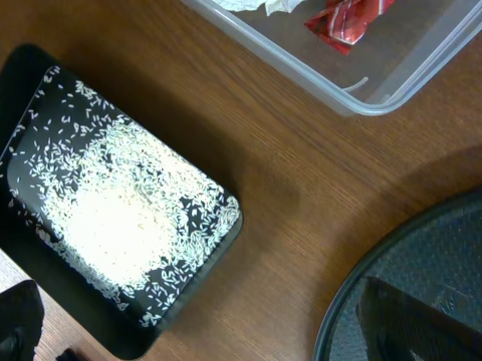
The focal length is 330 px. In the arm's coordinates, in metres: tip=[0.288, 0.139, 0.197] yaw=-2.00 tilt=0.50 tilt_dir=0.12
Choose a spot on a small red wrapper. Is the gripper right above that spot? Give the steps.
Small red wrapper: pixel (340, 23)
Going straight down, the gripper lands at: (264, 212)
Error right in the picture ~ 0.056 m
Error up in the picture ~ 0.147 m
Picture right, in the arm's axes = (cos(yaw), sin(yaw)) = (cos(-2.00), sin(-2.00)) = (-0.416, -0.909)
Picture up, in the arm's axes = (-sin(yaw), cos(yaw)) = (0.909, -0.416)
Move = error right * picture right + error up * picture up = 0.056 * (-0.416, -0.909) + 0.147 * (0.909, -0.416) = (0.110, -0.112) m
Goal = tip + move = (0.288, 0.139) + (0.110, -0.112) = (0.398, 0.027) m
Length of the move = sqrt(0.110**2 + (-0.112)**2) = 0.157 m
Lined up (within 0.02 m)? 0.157 >= 0.02, so no
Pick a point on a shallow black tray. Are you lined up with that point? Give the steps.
Shallow black tray: pixel (127, 339)
Going straight down, the gripper lands at: (264, 212)
Error right in the picture ~ -0.125 m
Error up in the picture ~ -0.125 m
Picture right, in the arm's axes = (cos(yaw), sin(yaw)) = (cos(-2.00), sin(-2.00)) = (-0.416, -0.909)
Picture up, in the arm's axes = (-sin(yaw), cos(yaw)) = (0.909, -0.416)
Move = error right * picture right + error up * picture up = -0.125 * (-0.416, -0.909) + (-0.125) * (0.909, -0.416) = (-0.062, 0.166) m
Goal = tip + move = (0.288, 0.139) + (-0.062, 0.166) = (0.226, 0.305) m
Length of the move = sqrt((-0.062)**2 + 0.166**2) = 0.177 m
Lined up (within 0.02 m)? 0.177 >= 0.02, so no
